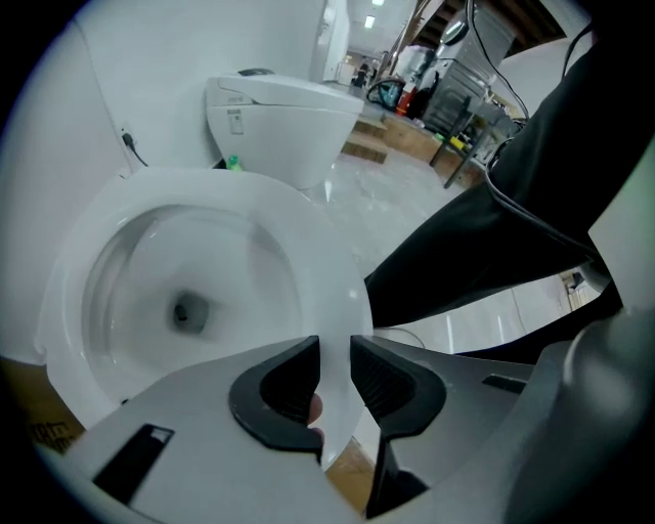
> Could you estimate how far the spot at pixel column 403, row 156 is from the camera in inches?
That's 51 inches.
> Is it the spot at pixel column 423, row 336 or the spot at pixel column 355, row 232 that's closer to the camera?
The spot at pixel column 423, row 336 sits closer.
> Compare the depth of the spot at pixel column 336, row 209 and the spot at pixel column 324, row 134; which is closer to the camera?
That would be the spot at pixel column 324, row 134.
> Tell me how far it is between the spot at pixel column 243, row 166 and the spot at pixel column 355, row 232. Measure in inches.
It comes to 24 inches.
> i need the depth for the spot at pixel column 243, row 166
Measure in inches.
Depth: 23 inches.
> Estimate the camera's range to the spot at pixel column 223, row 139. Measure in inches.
Somewhere near 18 inches.
